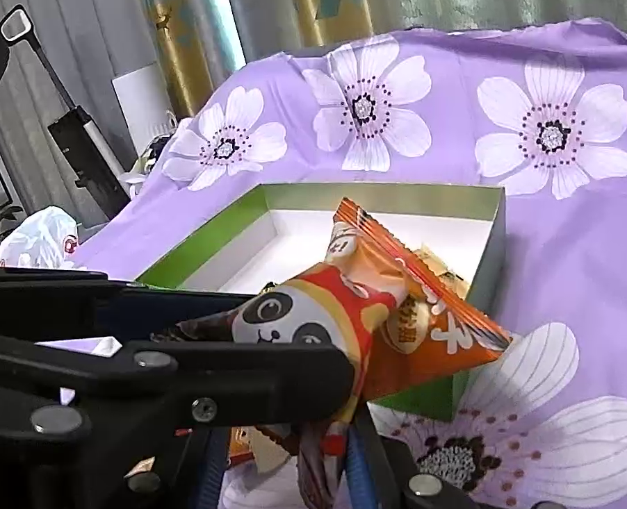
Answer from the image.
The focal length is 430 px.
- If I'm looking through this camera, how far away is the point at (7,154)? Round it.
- ~78 inches
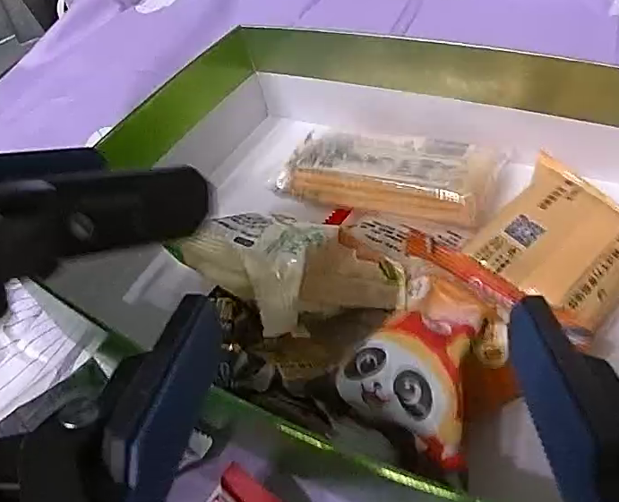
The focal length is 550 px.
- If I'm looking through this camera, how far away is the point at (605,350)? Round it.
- ~8 inches
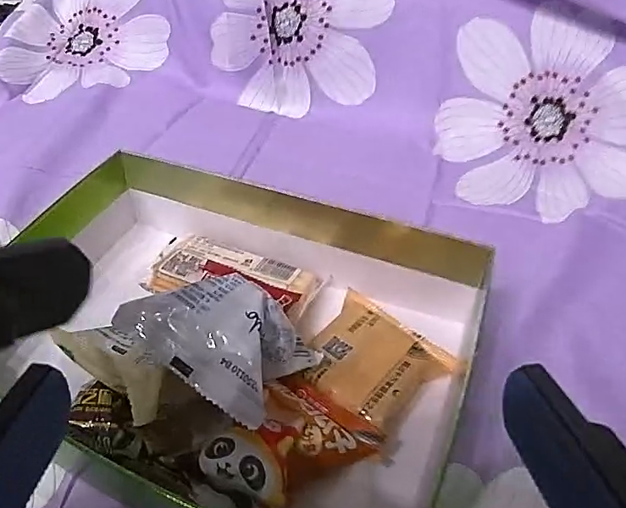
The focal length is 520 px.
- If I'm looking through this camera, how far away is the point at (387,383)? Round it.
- ~10 inches
